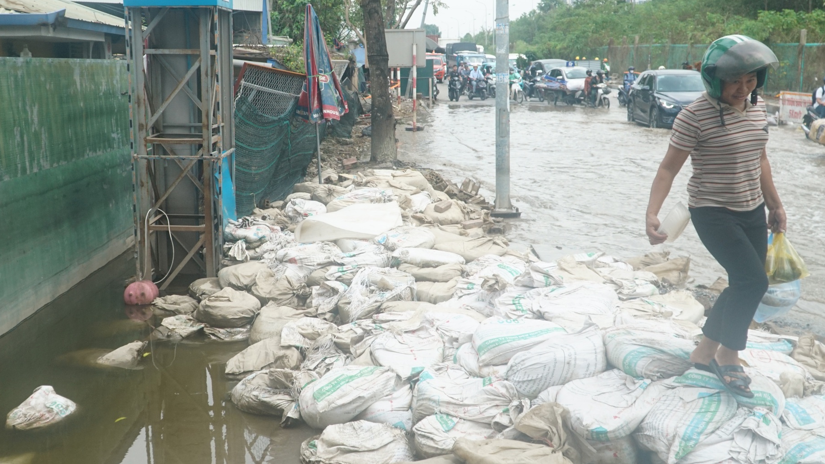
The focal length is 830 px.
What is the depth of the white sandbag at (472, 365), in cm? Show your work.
Edge pixels: (456, 349), (502, 378)
Actual size ≈ 29.3 cm
Size in pixels = √((502 - 456)² + (378 - 349)²) = 54 px
Distance from the camera = focal length · actual size / size in pixels = 830 · 29.3 / 54 = 450.4 cm
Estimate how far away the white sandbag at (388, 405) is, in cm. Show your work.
Edge pixels: (355, 417), (412, 417)
Actual size ≈ 29.4 cm
Size in pixels = 412 - 355 = 57 px
Distance from the camera = focal length · actual size / size in pixels = 830 · 29.4 / 57 = 428.1 cm
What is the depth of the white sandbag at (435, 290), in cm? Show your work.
Edge pixels: (415, 282), (460, 278)
Actual size ≈ 33.6 cm
Size in pixels = √((460 - 415)² + (282 - 278)²) = 45 px
Distance from the camera = focal length · actual size / size in pixels = 830 · 33.6 / 45 = 619.7 cm
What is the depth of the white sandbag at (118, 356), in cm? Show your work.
Edge pixels: (98, 363), (145, 344)
Actual size ≈ 36.6 cm
Size in pixels = √((145 - 98)² + (363 - 344)²) = 51 px
Distance from the camera = focal length · actual size / size in pixels = 830 · 36.6 / 51 = 595.6 cm
